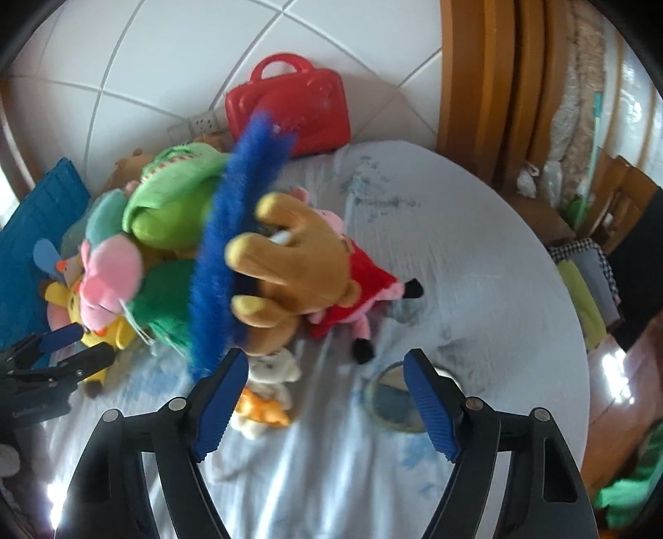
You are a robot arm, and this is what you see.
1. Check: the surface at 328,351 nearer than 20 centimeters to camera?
no
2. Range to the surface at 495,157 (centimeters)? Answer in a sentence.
The surface at 495,157 sits 65.8 centimeters from the camera.
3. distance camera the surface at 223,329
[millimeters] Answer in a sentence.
From the lens, the surface at 223,329 is about 215 millimeters away.
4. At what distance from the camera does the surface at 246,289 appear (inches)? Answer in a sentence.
The surface at 246,289 sits 8.6 inches from the camera.
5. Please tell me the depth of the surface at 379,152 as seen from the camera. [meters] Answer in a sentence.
Looking through the camera, the surface at 379,152 is about 0.604 meters away.
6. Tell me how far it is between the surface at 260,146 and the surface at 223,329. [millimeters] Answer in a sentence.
The surface at 223,329 lies at a distance from the surface at 260,146 of about 183 millimeters.
